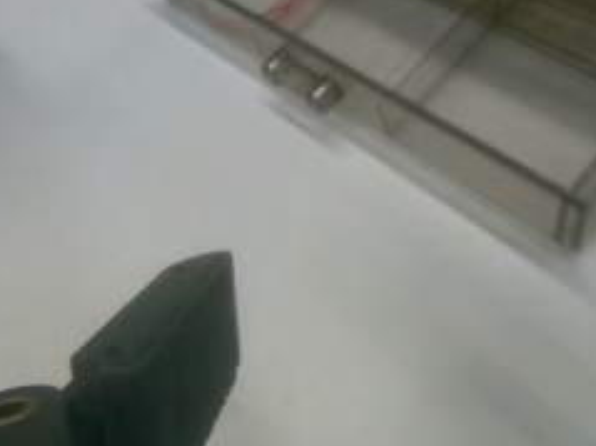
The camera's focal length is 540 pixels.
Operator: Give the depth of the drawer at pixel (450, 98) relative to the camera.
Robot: Approximately 20.1 centimetres
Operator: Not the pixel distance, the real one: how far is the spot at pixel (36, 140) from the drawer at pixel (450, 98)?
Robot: Approximately 18.2 centimetres
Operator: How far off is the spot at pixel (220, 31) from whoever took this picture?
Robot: Approximately 25.4 centimetres
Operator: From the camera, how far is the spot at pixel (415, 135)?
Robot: Approximately 17.9 centimetres
